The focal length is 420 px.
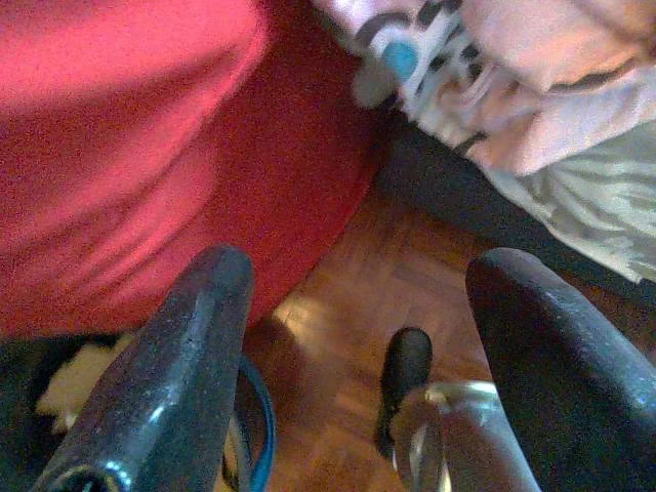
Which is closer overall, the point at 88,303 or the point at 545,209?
the point at 88,303

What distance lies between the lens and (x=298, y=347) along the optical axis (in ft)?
2.085

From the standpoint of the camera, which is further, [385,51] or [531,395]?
[385,51]

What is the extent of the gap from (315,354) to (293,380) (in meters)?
0.051

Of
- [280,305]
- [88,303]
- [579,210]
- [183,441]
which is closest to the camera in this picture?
[183,441]

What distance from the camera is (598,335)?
64 mm

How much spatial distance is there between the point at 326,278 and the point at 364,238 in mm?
89

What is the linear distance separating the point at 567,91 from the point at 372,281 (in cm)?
44.2

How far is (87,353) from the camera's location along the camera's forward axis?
43.8 cm

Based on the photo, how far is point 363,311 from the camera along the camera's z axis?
0.650 meters

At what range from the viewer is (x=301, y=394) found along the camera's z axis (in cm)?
62.1

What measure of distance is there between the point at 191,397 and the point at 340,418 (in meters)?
0.609

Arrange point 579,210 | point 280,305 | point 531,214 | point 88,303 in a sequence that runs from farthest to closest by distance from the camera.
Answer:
point 280,305, point 531,214, point 579,210, point 88,303

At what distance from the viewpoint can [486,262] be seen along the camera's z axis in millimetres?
96

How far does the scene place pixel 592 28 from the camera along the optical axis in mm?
227

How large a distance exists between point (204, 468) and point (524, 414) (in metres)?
0.057

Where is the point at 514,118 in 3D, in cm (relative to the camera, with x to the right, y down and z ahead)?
(13.7, -9.2, 30.0)

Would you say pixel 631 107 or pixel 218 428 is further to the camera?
pixel 631 107

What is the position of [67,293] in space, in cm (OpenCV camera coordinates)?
(-14.2, 2.7, 22.5)

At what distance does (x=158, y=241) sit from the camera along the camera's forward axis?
0.245m

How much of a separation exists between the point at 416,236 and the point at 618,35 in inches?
17.97

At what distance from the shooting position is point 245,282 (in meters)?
0.092

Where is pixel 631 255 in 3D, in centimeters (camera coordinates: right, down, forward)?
(34.2, 1.3, 45.7)
